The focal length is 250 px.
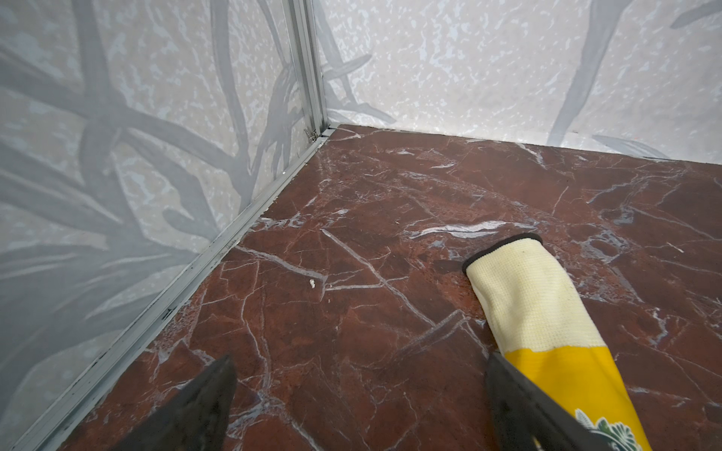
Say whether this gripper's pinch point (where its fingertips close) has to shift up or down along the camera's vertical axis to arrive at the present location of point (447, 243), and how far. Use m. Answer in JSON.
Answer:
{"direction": "up", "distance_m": 0.034}

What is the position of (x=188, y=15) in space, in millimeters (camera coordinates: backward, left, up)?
(-260, 176, 200)

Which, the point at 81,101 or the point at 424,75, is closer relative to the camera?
the point at 81,101

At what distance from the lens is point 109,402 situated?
170 mm

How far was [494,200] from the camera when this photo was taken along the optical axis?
0.928 ft

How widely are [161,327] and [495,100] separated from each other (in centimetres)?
47.5

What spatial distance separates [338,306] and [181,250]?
8.47 inches

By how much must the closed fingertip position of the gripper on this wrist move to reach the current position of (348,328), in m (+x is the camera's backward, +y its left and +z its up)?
(-0.100, 0.008, -0.024)

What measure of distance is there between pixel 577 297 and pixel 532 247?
0.038m

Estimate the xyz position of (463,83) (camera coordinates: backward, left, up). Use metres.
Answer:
(-0.375, -0.153, 0.195)

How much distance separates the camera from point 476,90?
0.375 meters

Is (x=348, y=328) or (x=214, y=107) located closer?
(x=348, y=328)

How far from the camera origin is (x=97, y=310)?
23.3cm

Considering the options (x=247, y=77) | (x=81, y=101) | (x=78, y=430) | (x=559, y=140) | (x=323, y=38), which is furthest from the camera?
(x=323, y=38)

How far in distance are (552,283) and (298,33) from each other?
1.429 feet

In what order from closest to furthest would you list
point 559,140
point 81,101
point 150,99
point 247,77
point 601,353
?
point 601,353 → point 81,101 → point 150,99 → point 247,77 → point 559,140

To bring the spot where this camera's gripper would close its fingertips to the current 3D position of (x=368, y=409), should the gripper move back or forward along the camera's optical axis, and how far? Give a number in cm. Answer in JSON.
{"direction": "forward", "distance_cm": 6.4}

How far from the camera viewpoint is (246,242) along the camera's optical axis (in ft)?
0.862

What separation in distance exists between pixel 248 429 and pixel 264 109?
0.365 meters

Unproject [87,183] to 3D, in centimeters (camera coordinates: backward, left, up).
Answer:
(-21.3, 22.9, 3.2)

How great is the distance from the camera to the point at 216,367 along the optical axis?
8.5 centimetres

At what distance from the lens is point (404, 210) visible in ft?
0.925

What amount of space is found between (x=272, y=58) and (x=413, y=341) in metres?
0.397

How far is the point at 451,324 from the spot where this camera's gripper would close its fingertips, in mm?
122

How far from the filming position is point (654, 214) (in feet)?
0.834

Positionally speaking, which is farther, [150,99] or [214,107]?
[214,107]

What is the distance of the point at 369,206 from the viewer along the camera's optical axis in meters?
0.290
